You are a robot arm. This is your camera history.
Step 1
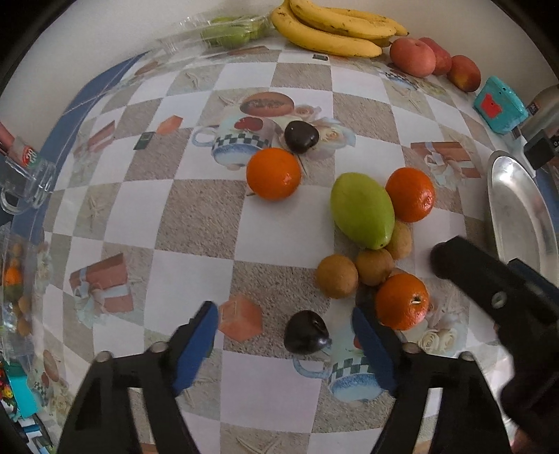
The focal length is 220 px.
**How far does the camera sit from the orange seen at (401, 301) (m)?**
about 0.106 m

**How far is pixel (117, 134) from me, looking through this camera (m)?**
about 0.177 m

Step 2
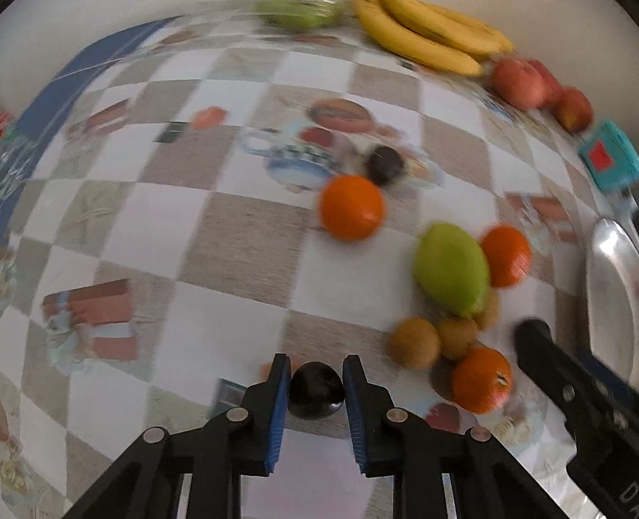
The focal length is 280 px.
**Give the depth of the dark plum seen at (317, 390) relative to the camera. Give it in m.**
about 0.104 m

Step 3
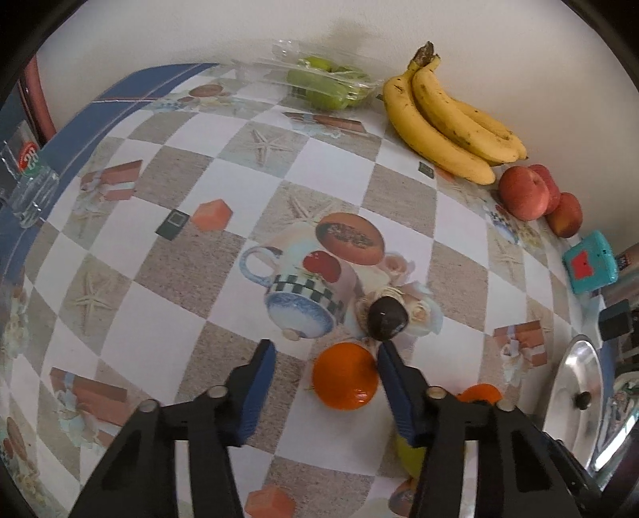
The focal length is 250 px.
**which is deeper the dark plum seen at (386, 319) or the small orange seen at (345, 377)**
the dark plum

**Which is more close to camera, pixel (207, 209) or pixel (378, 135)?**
pixel (207, 209)

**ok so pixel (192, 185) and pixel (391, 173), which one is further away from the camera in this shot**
pixel (391, 173)

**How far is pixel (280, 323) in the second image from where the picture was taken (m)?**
about 0.140 m

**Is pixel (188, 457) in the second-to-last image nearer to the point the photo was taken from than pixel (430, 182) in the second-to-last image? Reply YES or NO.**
YES

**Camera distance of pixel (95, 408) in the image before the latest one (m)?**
about 0.109 m

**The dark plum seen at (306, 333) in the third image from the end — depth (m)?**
about 0.110 m

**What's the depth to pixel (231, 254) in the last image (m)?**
about 0.154 m

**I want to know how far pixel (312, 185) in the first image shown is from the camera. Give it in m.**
about 0.155 m

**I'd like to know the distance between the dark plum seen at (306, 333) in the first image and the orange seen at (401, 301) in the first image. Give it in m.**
about 0.057 m

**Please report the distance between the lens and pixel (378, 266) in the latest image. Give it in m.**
about 0.171 m

